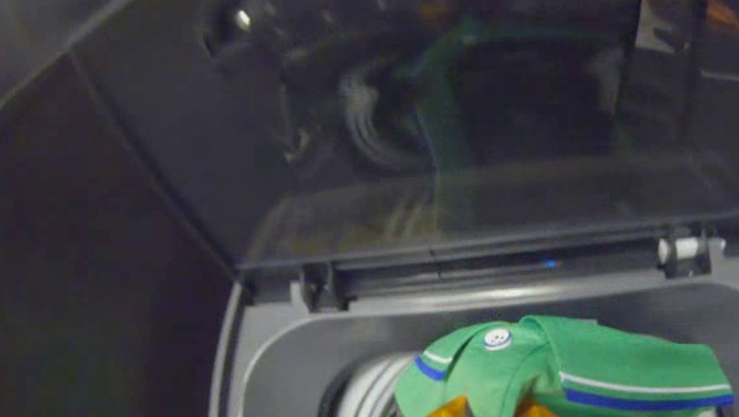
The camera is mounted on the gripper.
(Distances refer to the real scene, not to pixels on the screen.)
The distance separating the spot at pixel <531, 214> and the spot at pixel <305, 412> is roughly 224 mm.
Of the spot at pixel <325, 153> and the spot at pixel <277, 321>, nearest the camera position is the spot at pixel <325, 153>.
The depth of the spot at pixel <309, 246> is 263 mm.
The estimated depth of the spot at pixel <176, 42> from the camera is 164 mm.
